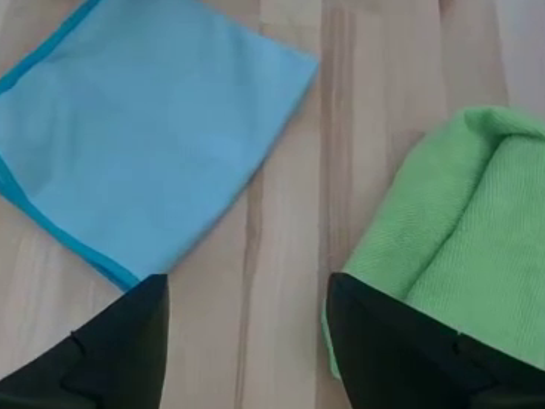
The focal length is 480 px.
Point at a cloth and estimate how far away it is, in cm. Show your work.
Location: (119, 135)
Endpoints: (46, 40), (239, 190)
Size in the image = √((239 − 46)² + (190 − 40)²) = 244 px
Physical size ≈ 17.3 cm
Distance = focal length × physical size / size in the image = 480 × 17.3 / 244 = 34.0 cm
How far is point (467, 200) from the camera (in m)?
0.29
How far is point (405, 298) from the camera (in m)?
0.28
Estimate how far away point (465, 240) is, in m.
0.28
